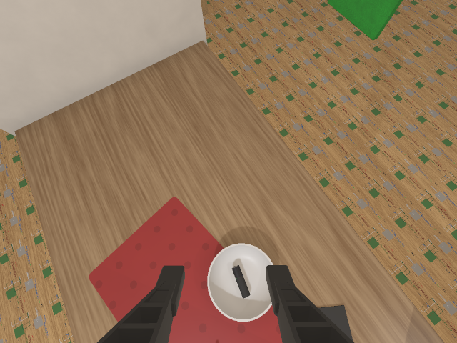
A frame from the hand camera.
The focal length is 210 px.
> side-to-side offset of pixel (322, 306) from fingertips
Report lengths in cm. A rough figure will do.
16 centimetres to the right
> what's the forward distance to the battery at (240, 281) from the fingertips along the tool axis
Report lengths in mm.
approximately 208 millimetres
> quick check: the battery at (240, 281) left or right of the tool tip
right
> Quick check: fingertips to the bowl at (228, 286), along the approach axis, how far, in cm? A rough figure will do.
approximately 21 centimetres
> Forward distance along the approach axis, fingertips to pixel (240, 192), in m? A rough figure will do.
approximately 0.32 metres
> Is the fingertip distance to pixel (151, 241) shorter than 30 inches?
yes
